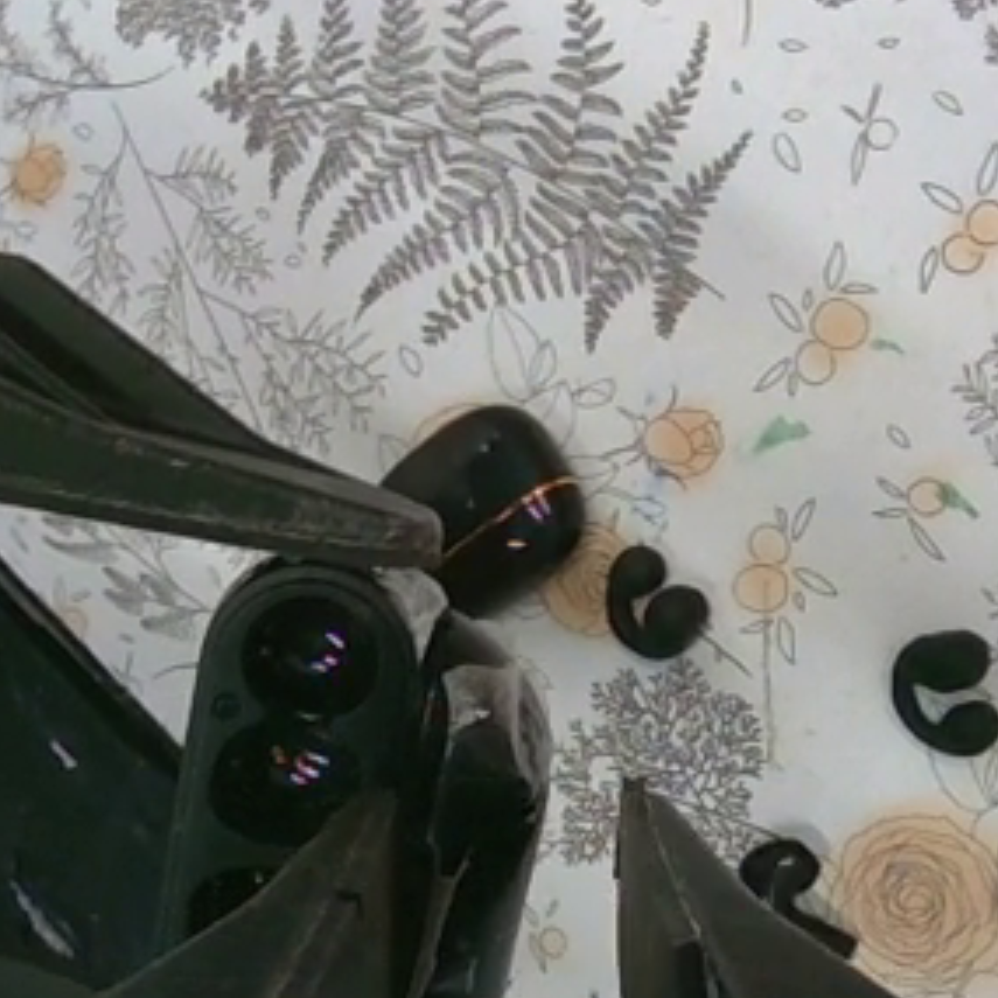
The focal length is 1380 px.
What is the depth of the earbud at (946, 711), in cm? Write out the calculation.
True size ≈ 2.6 cm
Opposite edges: (935, 636), (953, 754)
Apparent size = sqrt((953 - 935)^2 + (754 - 636)^2) = 119 px
Distance = focal length * true size / apparent size = 1380 * 2.6 / 119 = 30.2 cm
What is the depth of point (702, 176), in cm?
31.7
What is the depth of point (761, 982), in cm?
9.1
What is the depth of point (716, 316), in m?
0.317
